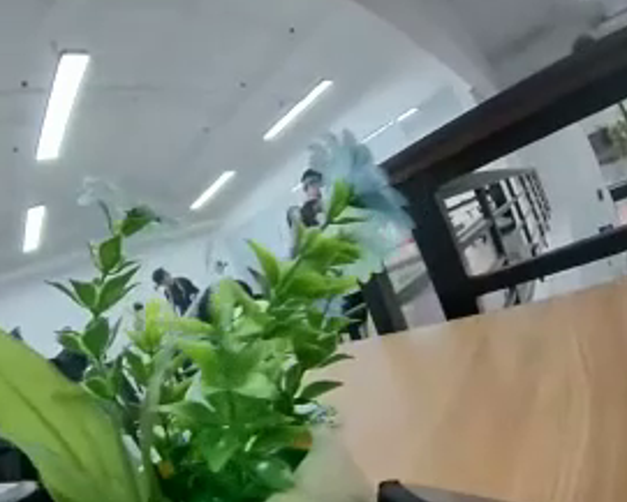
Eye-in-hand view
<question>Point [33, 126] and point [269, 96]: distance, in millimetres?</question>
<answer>roughly 3353 mm</answer>
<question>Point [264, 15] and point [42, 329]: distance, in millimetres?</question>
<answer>roughly 5214 mm</answer>
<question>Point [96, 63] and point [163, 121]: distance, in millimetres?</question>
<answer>roughly 1603 mm</answer>
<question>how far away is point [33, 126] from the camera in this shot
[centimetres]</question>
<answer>roughly 305.4 cm</answer>
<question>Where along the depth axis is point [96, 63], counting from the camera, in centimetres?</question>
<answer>roughly 292.3 cm</answer>
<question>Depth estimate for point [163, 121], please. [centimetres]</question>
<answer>roughly 452.3 cm</answer>
